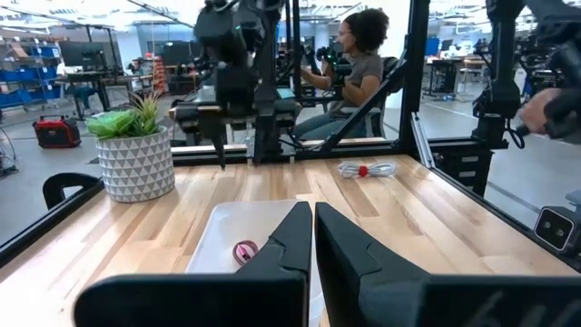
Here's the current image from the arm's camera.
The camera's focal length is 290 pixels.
Question: How far off is pixel 522,186 from pixel 423,14?
(1) 1.49 meters
(2) 2.45 meters
Answer: 2

Question: For this image, determine the depth of pixel 469,20.
(1) 2.12 meters
(2) 4.42 meters
Answer: 2

Question: Work out how far pixel 32,192 is from the camera's viewpoint.
(1) 6.96 meters
(2) 2.59 meters
(3) 4.25 meters
Answer: 2

